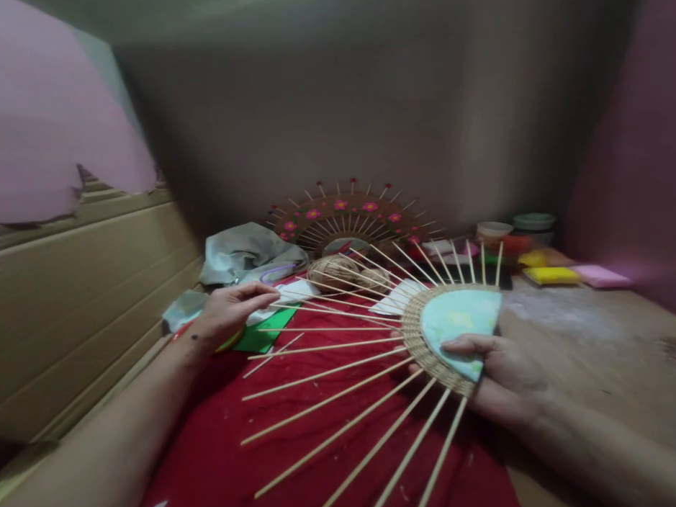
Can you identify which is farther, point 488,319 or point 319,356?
point 319,356

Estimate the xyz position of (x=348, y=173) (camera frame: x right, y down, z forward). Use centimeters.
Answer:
(2.2, -22.5, 47.6)

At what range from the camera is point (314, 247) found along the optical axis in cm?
55.8

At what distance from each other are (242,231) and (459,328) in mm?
468

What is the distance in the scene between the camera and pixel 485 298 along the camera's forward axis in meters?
0.270

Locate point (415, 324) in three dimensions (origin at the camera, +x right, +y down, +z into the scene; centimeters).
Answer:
(8.5, 10.4, 25.1)

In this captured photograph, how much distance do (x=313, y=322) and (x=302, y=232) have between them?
285 mm

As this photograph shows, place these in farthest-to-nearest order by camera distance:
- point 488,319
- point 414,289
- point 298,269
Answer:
point 298,269, point 414,289, point 488,319

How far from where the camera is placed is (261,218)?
0.537m

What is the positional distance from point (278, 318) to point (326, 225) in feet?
0.929

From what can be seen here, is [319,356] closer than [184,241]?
Yes

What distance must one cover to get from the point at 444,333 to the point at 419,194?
15.02 inches

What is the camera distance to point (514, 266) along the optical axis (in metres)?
0.414

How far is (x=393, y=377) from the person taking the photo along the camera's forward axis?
0.249 meters

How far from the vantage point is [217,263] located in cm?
46.1

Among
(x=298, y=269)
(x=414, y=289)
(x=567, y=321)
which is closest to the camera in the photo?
(x=567, y=321)

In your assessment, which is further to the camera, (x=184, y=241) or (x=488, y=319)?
(x=184, y=241)

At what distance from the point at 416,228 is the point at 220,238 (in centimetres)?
43.1

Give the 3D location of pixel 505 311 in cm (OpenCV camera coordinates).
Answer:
(23.5, 10.8, 32.1)

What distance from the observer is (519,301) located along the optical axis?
336 mm

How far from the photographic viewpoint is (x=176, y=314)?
0.375 metres

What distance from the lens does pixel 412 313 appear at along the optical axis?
0.872 ft

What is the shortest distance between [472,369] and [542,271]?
0.975ft
